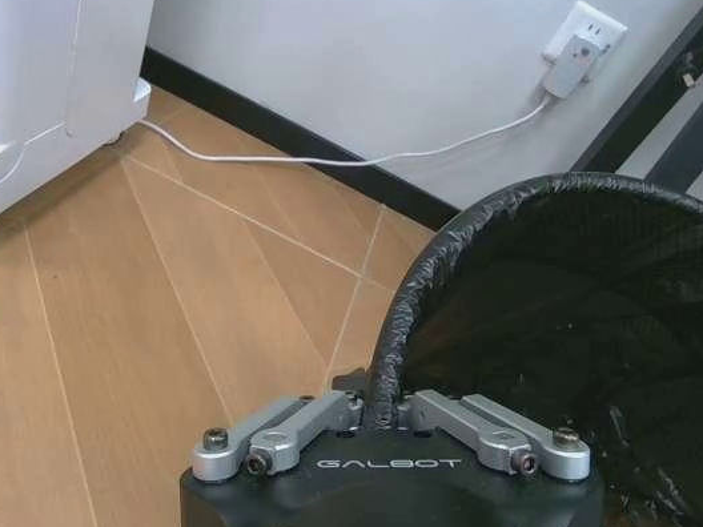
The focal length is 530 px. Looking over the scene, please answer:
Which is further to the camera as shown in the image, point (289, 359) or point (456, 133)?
point (456, 133)

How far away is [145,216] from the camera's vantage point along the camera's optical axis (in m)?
0.696

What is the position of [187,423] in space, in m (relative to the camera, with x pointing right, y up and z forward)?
(-0.161, -0.158, 0.509)

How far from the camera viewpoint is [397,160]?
36.83 inches

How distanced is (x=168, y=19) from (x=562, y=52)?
640mm

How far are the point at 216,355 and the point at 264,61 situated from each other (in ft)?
1.783

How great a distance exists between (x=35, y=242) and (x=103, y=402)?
222 mm

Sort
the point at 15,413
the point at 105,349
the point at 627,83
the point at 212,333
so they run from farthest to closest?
the point at 627,83 → the point at 212,333 → the point at 105,349 → the point at 15,413

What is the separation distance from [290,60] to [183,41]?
196 millimetres

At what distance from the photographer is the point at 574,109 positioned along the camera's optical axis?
0.825 metres

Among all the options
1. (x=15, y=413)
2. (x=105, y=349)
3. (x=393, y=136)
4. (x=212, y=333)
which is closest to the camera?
(x=15, y=413)

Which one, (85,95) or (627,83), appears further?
(627,83)

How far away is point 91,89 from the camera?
22.69 inches

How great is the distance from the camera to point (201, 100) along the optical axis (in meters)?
0.945

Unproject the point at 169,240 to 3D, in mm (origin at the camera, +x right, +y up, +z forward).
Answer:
(-238, 30, 684)

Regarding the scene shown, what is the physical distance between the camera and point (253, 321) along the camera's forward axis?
25.30 inches

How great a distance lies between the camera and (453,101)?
858 millimetres

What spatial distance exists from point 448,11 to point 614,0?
0.755 ft

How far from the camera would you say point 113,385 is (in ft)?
1.659

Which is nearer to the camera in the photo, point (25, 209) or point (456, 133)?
point (25, 209)

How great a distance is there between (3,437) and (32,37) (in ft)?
1.118

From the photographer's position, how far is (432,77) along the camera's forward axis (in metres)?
0.844

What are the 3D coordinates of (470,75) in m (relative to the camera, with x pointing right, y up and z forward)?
(0.188, 0.297, 0.829)
